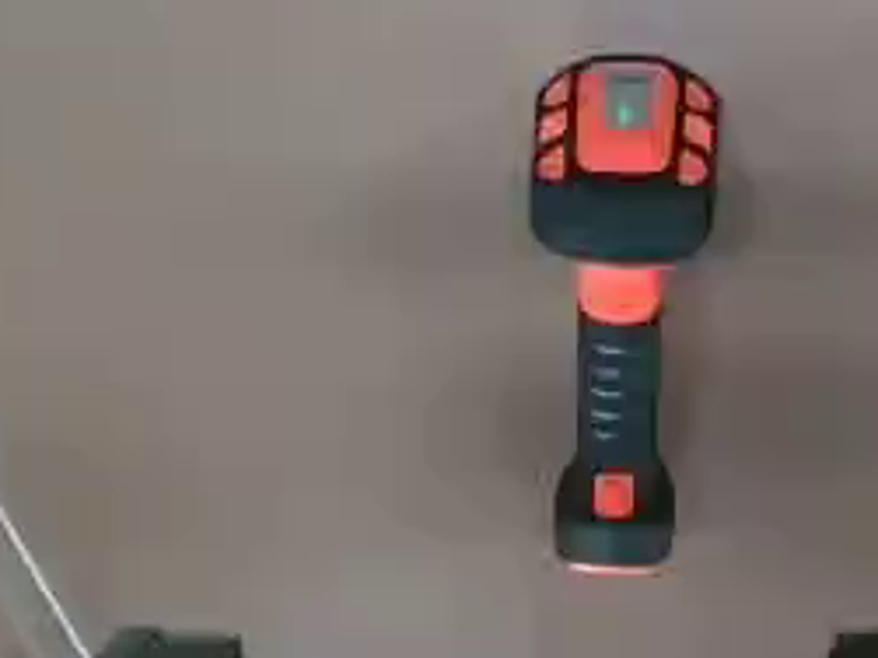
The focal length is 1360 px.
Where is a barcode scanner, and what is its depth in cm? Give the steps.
Location: (624, 180)
Endpoints: (601, 572), (629, 59)
Span in pixels = √((629 - 601)² + (572 - 59)²) = 514 px
Physical span ≈ 19.9 cm
Depth = focal length × physical span / span in pixels = 1360 × 19.9 / 514 = 52.7 cm
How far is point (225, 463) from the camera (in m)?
0.594
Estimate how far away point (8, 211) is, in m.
0.576
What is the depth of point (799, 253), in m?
0.571
